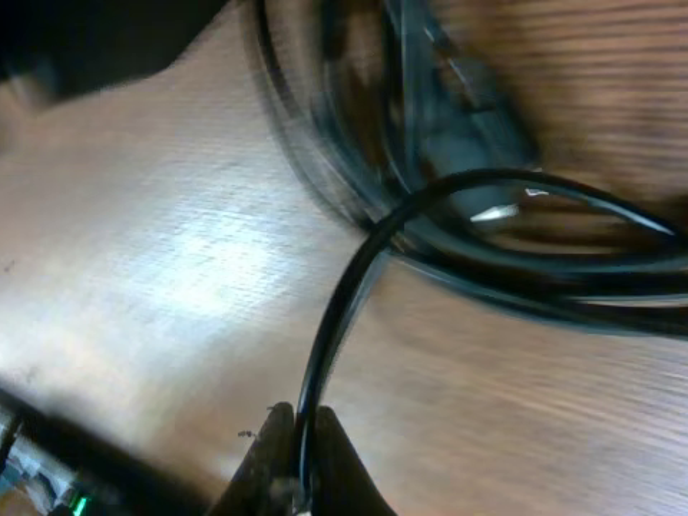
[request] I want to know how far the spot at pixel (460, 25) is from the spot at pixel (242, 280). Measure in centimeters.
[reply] About 11.1 centimeters apart.
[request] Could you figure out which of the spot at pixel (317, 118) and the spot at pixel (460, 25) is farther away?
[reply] The spot at pixel (317, 118) is deeper.
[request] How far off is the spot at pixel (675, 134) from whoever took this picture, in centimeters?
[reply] The depth is 9.5 centimeters.
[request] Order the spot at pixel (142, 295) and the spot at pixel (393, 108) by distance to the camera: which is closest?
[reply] The spot at pixel (393, 108).
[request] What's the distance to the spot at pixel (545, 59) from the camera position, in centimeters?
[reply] Depth: 9.9 centimeters.
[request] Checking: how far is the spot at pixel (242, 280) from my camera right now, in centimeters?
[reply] Somewhere near 17.2 centimeters.
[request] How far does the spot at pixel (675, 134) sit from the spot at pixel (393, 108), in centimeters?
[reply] approx 5.8 centimeters
